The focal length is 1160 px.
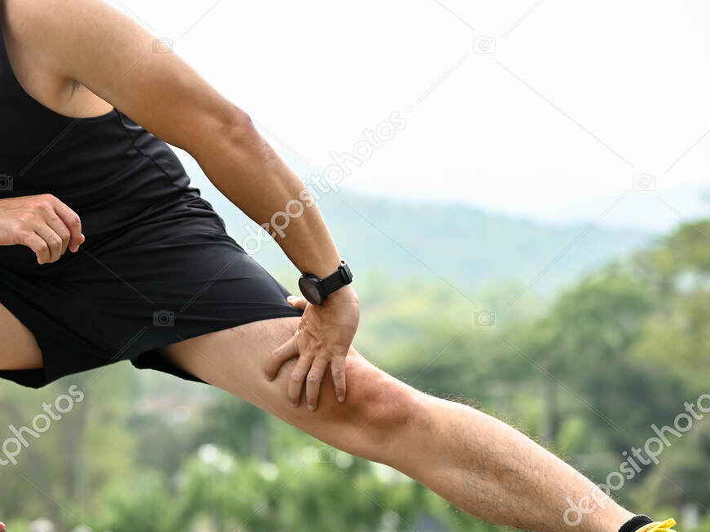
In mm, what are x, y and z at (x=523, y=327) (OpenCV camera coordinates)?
(8619, 3179, 60880)

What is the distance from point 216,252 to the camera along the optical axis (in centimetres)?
293

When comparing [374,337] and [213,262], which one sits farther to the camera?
[374,337]

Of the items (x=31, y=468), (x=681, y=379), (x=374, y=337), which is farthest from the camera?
(x=374, y=337)

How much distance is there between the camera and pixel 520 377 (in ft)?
183

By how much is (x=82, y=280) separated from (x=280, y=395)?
59 centimetres

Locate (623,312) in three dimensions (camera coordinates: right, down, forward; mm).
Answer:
(12743, 2249, 56802)

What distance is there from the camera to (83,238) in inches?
107

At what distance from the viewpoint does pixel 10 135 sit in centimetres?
278

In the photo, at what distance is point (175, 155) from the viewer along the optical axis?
10.1 ft

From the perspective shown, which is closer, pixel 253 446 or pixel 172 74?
pixel 172 74

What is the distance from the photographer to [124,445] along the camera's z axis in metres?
46.7

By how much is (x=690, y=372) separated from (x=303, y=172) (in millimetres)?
24485

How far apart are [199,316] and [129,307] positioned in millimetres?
186

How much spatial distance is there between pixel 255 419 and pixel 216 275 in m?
53.9

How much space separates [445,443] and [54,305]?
1.04 meters

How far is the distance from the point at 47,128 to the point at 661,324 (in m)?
46.8

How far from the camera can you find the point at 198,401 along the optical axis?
63466 mm

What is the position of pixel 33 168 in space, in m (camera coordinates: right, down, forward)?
(-0.80, -0.24, 2.84)

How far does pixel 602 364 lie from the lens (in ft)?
182

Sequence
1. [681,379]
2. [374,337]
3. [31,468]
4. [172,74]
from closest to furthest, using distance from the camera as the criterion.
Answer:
1. [172,74]
2. [31,468]
3. [681,379]
4. [374,337]

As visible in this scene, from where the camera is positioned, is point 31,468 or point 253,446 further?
point 253,446

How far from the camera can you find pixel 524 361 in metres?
56.3
